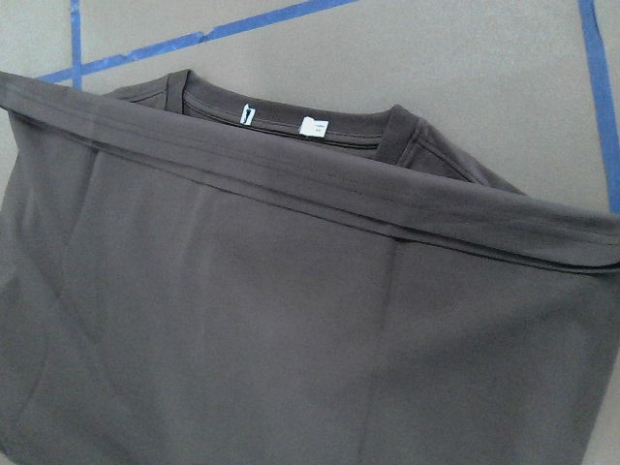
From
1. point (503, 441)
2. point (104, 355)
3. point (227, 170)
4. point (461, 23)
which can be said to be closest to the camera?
point (503, 441)

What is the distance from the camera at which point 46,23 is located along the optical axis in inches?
16.11

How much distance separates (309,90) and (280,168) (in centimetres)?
6.1

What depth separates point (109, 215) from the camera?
0.367m

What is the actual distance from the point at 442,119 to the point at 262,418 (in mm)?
238

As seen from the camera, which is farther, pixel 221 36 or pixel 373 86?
pixel 221 36

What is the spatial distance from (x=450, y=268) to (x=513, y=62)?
0.137m

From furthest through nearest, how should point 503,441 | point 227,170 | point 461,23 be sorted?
point 227,170, point 461,23, point 503,441

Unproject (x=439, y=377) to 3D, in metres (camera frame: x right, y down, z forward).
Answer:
(0.080, 0.092, 0.281)

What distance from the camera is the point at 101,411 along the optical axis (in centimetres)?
35.2

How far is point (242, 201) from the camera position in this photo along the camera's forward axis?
33.1 cm

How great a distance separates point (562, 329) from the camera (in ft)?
0.861

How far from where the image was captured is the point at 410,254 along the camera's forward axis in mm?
294

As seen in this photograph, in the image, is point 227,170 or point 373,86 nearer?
point 373,86

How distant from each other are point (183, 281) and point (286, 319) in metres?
0.087

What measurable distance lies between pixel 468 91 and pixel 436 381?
18.7 centimetres

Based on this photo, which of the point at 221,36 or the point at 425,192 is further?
the point at 221,36

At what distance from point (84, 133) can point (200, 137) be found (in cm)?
11.5

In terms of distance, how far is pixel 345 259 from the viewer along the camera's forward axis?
306 millimetres

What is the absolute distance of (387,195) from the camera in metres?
0.294

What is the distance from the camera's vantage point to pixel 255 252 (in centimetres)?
32.5

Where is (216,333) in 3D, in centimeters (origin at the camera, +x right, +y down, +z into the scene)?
(-6.9, 7.5, 32.8)

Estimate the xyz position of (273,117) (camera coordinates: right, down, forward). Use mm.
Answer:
(-28, -84, 330)
